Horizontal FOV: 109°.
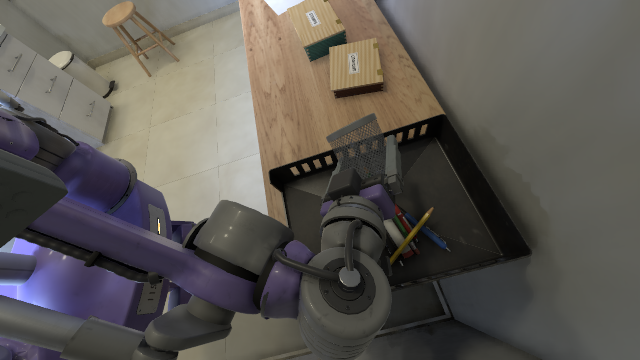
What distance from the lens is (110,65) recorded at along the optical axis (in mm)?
2452

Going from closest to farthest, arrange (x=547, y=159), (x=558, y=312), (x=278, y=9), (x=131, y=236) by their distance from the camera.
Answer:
1. (x=131, y=236)
2. (x=547, y=159)
3. (x=558, y=312)
4. (x=278, y=9)

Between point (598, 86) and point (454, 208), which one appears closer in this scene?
point (598, 86)

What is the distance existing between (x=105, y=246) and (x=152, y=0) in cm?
294.1

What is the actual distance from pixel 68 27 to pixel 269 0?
2.674m

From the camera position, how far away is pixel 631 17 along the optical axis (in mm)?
187

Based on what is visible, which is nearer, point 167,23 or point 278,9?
point 278,9

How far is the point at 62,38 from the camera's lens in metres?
2.214

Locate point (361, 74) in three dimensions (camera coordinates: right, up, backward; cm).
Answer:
(9.8, 24.8, -54.2)

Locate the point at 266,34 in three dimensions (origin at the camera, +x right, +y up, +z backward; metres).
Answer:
(-0.170, 0.463, -0.734)

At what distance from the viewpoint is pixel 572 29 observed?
0.229m

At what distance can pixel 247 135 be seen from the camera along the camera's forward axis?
1647 mm

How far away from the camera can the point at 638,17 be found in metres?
0.183

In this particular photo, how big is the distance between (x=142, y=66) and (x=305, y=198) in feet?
8.336

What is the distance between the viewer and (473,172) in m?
0.379

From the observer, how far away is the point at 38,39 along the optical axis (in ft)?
6.688

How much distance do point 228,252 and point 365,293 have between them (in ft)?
0.348

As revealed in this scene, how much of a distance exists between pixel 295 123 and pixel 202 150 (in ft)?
4.513

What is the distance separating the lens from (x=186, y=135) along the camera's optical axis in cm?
178.0

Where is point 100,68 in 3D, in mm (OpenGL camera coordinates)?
(-2354, 1196, -2471)

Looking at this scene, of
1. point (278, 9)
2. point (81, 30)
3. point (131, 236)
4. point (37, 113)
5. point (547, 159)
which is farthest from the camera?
point (81, 30)

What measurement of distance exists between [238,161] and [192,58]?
1355 millimetres
